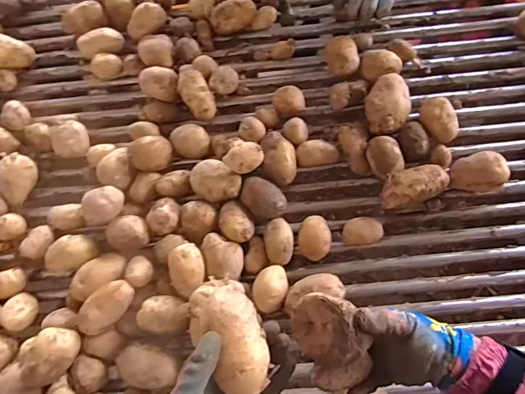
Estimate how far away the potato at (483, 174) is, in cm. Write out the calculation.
Edges: (450, 179), (509, 168)
Real size ≈ 9.1 cm
Size in the image = √((509 − 450)² + (179 − 168)²) = 60 px
Focal length ≈ 440 px
Distance from the camera = focal length × real size ÷ size in the image = 440 × 9.1 ÷ 60 = 66.7 cm
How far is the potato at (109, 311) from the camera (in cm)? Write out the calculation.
Edges: (128, 283), (80, 331)
Real size ≈ 9.2 cm
Size in the image = √((128 − 80)² + (331 − 283)²) = 68 px
Distance from the camera = focal length × real size ÷ size in the image = 440 × 9.2 ÷ 68 = 59.5 cm
